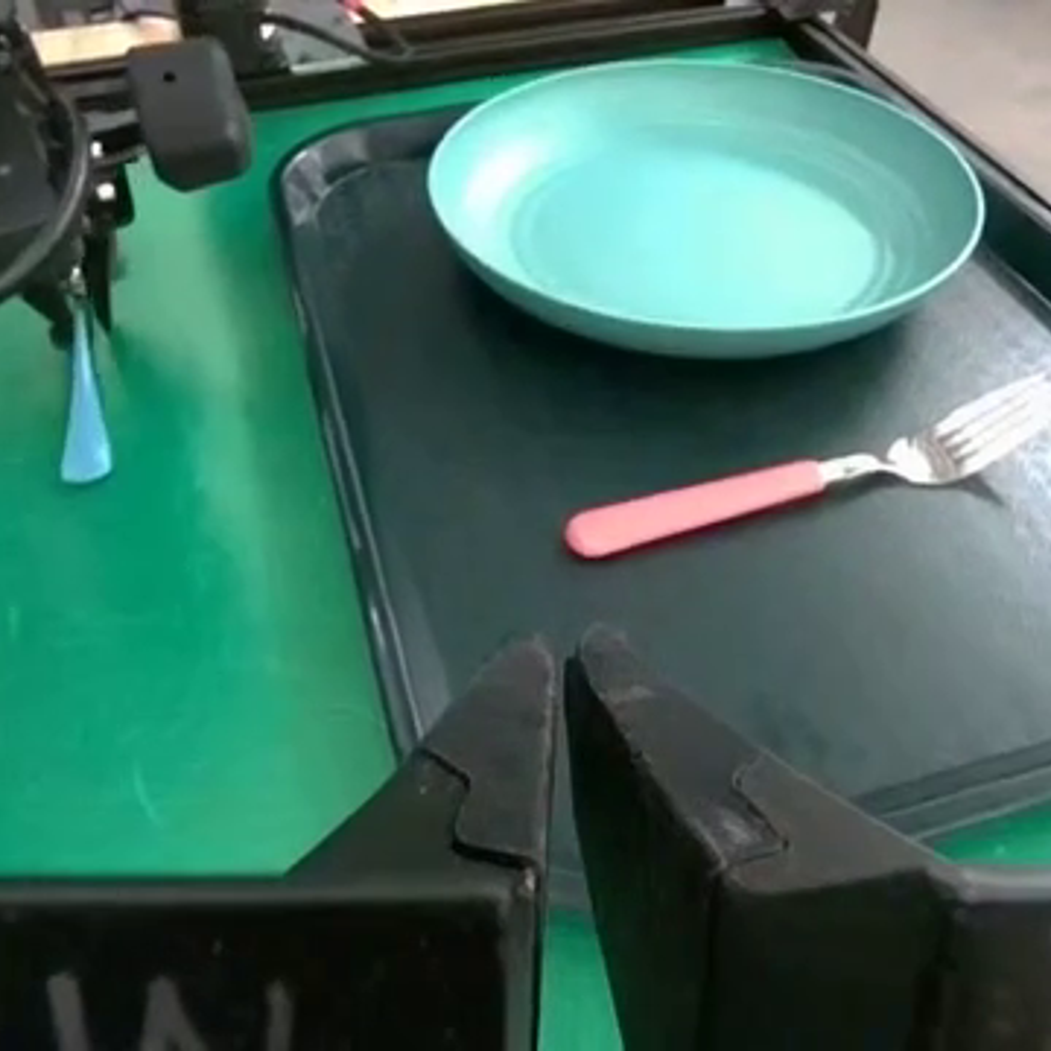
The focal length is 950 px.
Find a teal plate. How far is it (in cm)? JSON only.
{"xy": [713, 208], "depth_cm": 47.6}
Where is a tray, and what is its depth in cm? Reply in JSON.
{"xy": [988, 643], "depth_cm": 31.0}
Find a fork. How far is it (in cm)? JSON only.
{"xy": [935, 456], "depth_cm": 36.5}
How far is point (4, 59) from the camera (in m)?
0.319
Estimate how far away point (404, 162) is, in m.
0.528
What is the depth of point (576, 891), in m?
0.244
